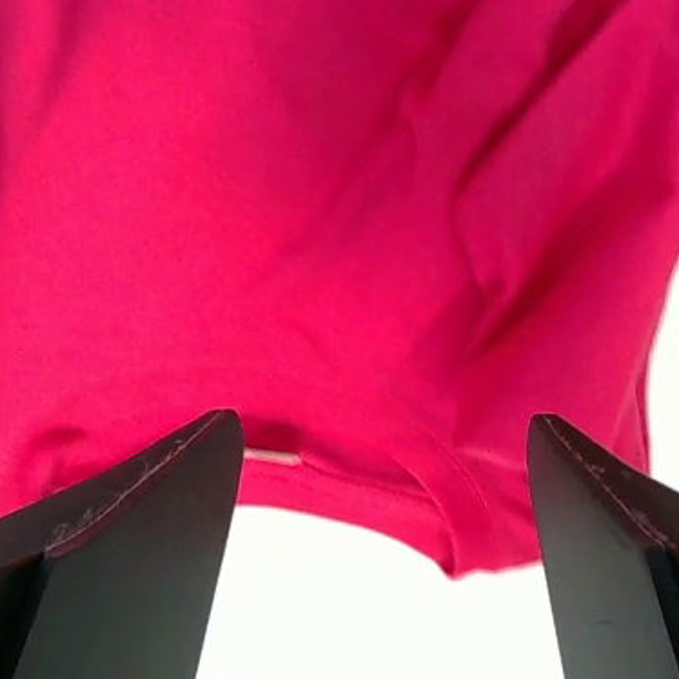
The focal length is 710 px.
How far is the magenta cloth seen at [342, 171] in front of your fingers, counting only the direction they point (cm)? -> approx. 11.6cm
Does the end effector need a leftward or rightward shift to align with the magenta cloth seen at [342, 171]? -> left
